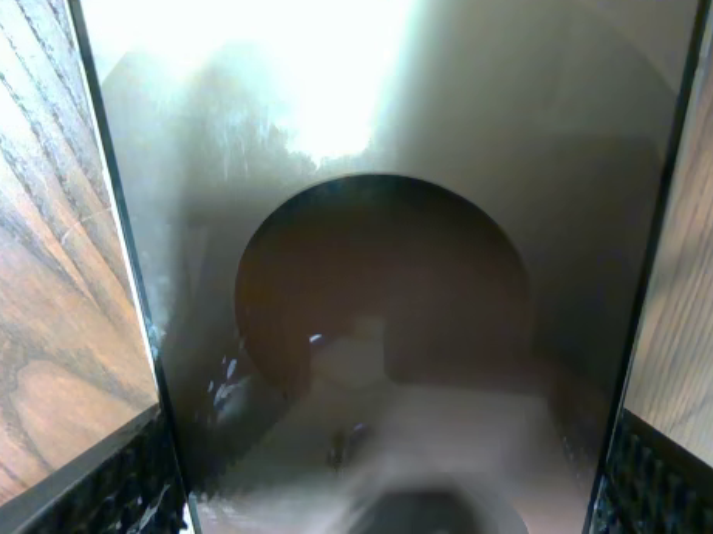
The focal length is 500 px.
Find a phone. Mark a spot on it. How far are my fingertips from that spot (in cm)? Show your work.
Where the fingertips would meet: at (398, 434), depth ≈ 9.5 cm
Phone: at (390, 140), depth ≈ 7.2 cm
Forward = object depth - fingertip depth = 7.2 - 9.5 = -2.3 cm
Right of the fingertips ≈ -0.1 cm
Down from the fingertips ≈ -5.0 cm
Straight-line distance = sqrt(forward^2 + right^2 + down^2) = sqrt((-2.3)^2 + (-0.1)^2 + (-5.0)^2) = 5.5 cm
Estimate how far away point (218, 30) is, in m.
0.067
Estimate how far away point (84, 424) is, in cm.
22.9
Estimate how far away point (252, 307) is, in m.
0.082
